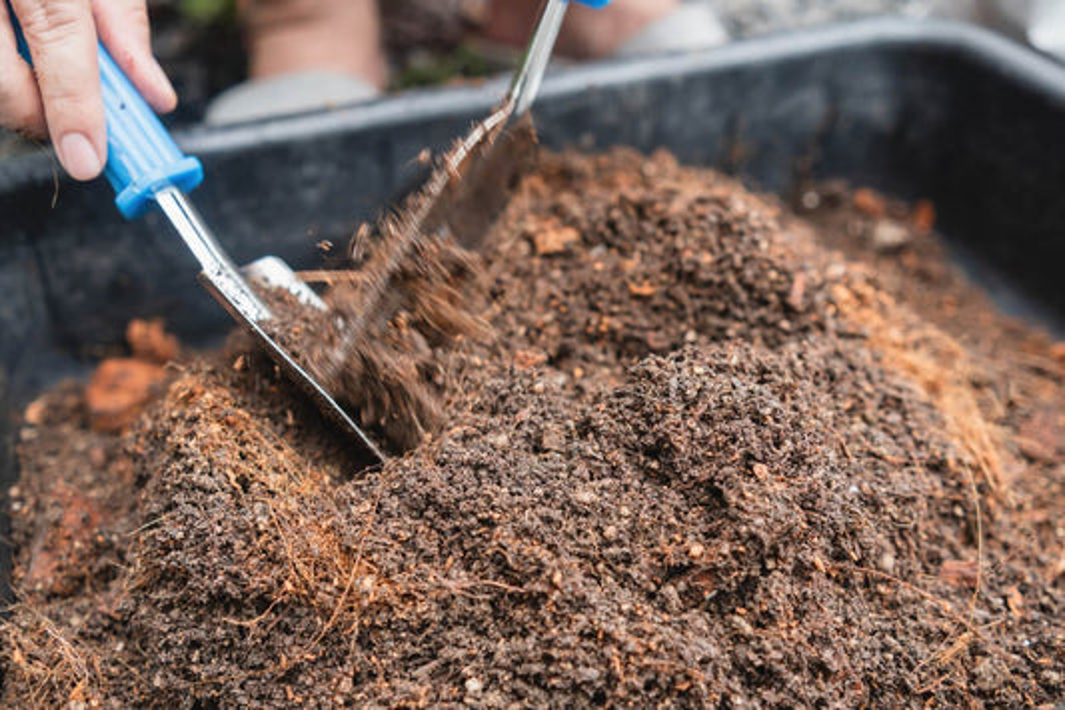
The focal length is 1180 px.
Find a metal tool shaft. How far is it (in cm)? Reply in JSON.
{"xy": [246, 305], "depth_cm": 49.4}
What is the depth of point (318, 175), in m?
0.620
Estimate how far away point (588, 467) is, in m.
0.466
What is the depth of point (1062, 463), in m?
0.569
